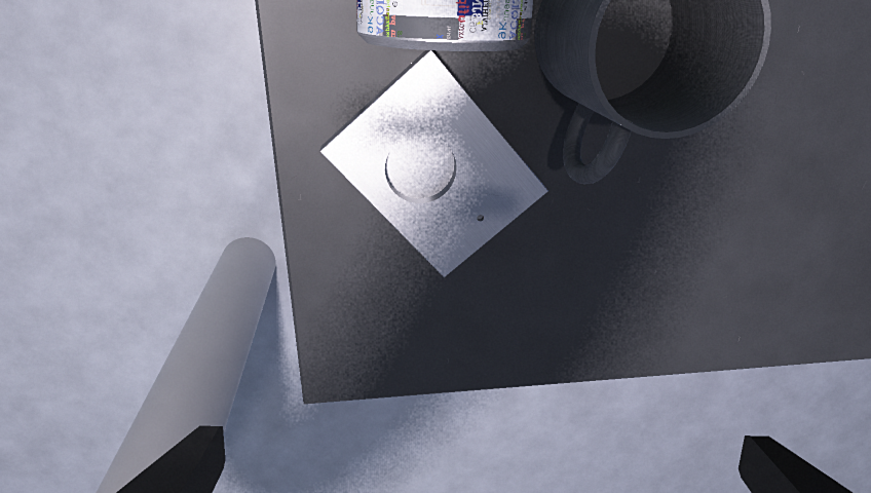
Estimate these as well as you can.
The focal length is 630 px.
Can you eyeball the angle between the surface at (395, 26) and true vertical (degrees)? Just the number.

54

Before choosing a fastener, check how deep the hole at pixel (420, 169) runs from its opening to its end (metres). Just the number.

0.009

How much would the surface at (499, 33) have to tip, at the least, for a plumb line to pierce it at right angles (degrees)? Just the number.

28

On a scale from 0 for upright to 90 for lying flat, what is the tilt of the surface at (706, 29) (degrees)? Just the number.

0

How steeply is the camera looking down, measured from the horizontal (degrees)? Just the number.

67

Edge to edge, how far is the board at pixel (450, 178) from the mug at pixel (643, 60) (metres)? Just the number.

0.024

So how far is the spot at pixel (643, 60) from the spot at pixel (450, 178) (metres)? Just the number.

0.131

